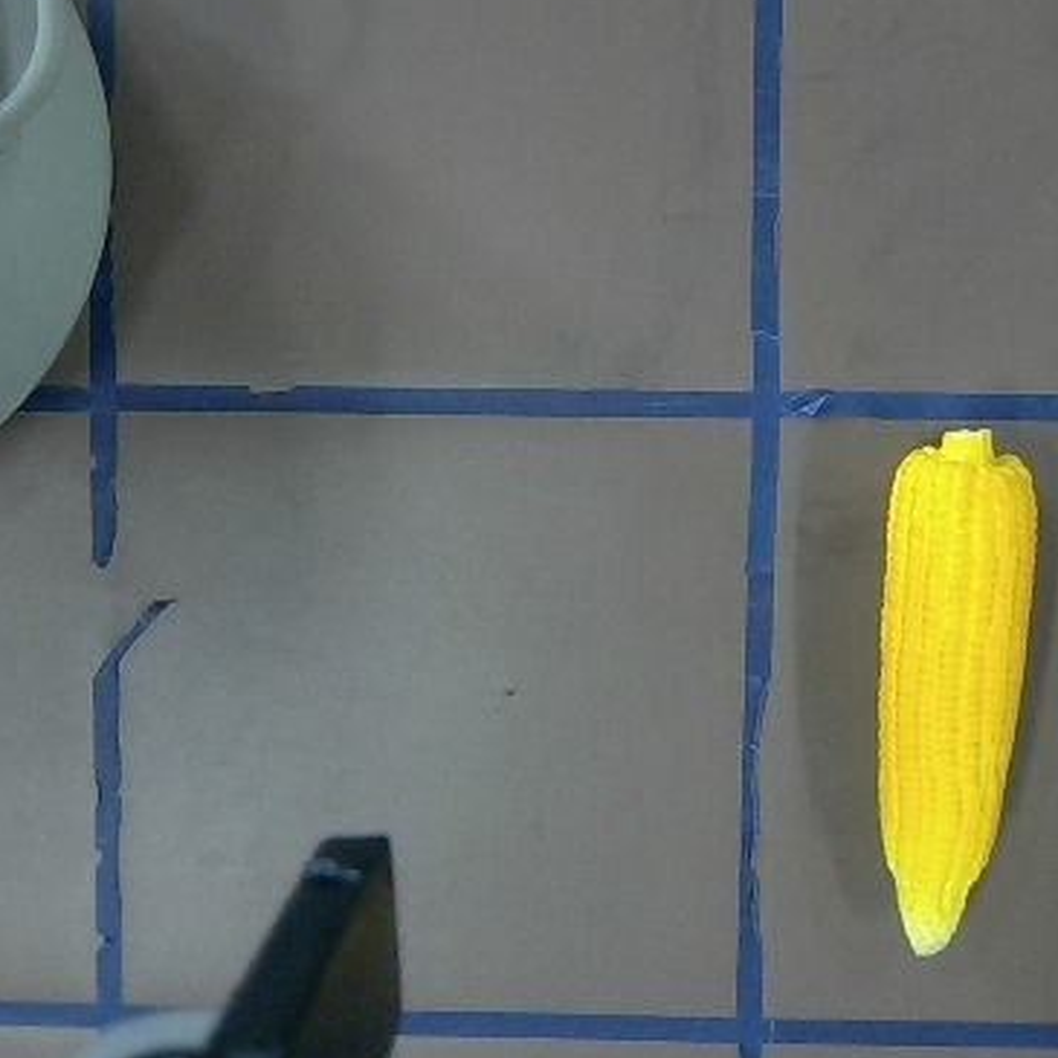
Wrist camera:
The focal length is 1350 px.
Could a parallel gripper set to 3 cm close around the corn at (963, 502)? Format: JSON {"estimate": false}
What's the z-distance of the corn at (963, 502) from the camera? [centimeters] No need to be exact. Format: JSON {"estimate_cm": 45}
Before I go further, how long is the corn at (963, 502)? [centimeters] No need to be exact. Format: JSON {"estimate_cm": 19}
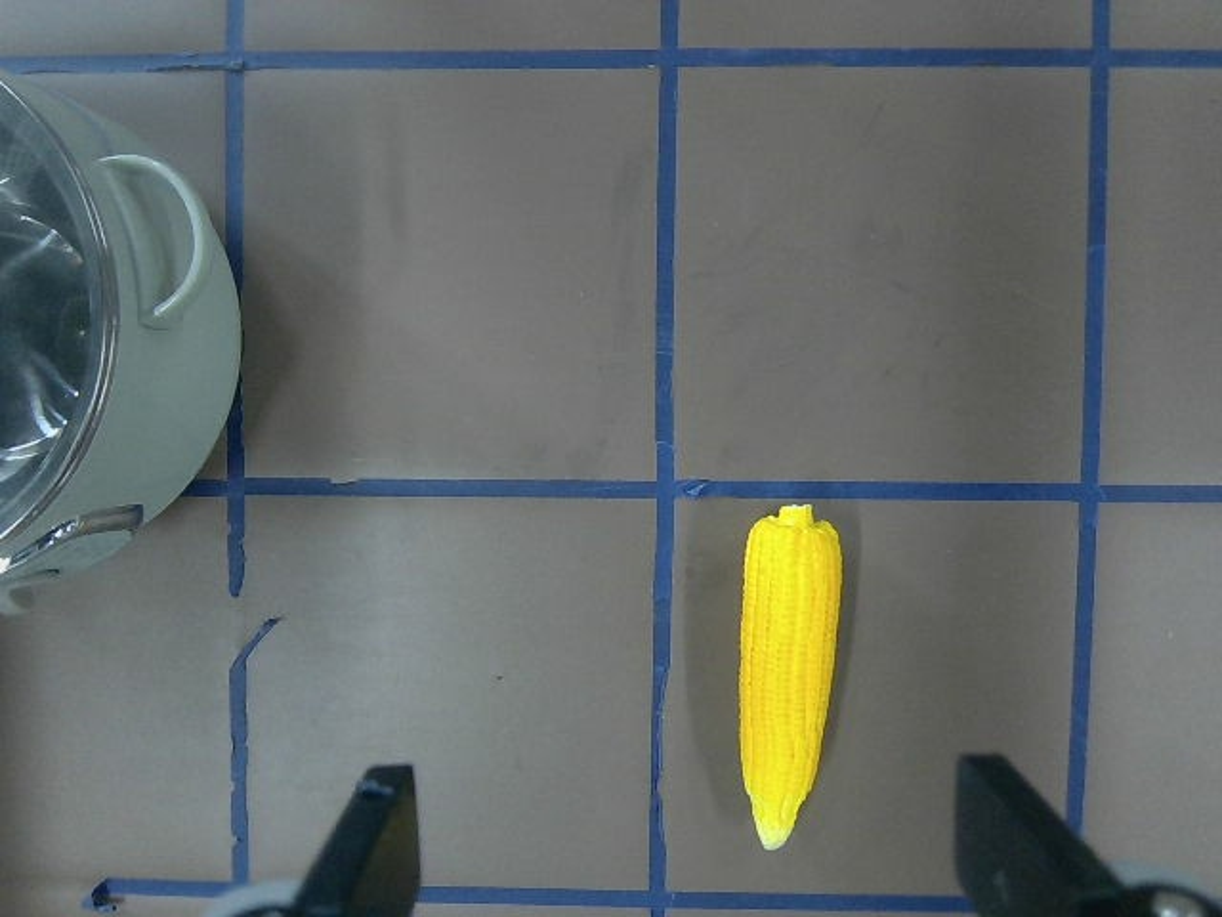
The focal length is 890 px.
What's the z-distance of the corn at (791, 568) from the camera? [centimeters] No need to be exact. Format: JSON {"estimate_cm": 46}
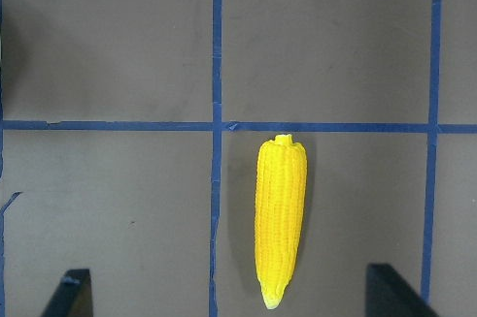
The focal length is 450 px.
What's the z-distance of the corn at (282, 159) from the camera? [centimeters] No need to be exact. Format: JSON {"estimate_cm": 46}
